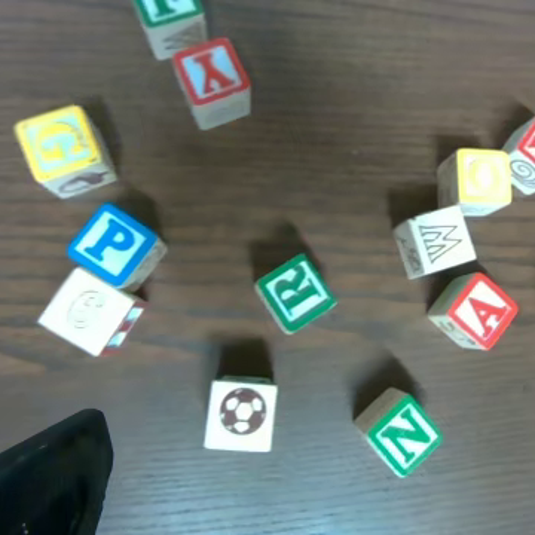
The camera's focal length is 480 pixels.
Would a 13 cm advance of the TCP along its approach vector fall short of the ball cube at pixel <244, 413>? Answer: No.
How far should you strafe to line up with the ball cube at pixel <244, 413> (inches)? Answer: About 1.7 in left, I think.
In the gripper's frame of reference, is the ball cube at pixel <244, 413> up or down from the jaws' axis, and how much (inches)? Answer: You'd move 3.3 in down.
